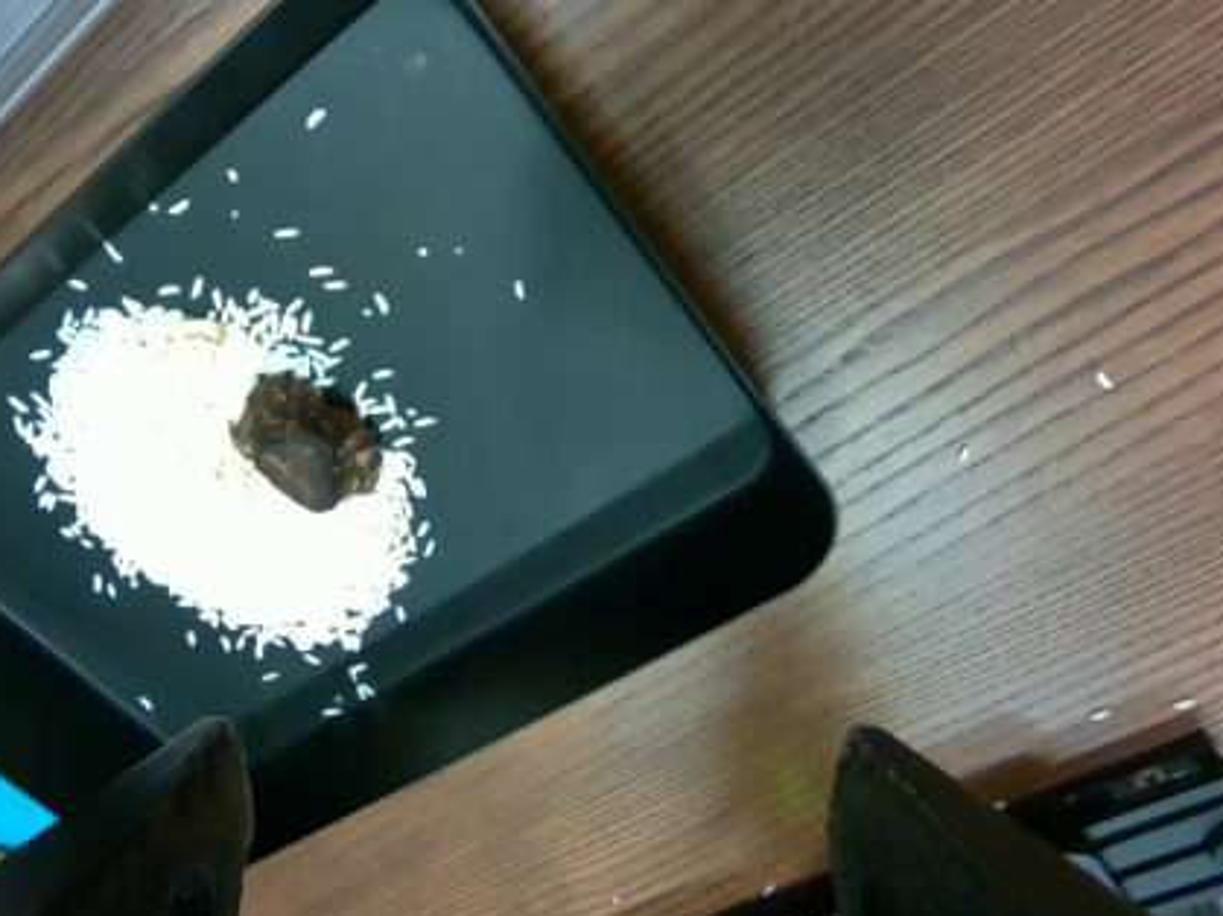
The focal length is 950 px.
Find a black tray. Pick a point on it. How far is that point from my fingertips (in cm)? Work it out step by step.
Where the fingertips would meet: at (532, 775), depth: about 9.5 cm
Black tray: at (649, 523), depth: about 29.1 cm
Ahead = object depth - fingertip depth = 29.1 - 9.5 = 19.6 cm
Right of the fingertips: about 3.5 cm
Down from the fingertips: about -0.6 cm
Distance = sqrt(ahead^2 + right^2 + down^2) = sqrt(19.6^2 + 3.5^2 + (-0.6)^2) = 19.9 cm
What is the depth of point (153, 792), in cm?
7.5
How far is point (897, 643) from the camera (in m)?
0.31
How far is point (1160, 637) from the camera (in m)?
0.30
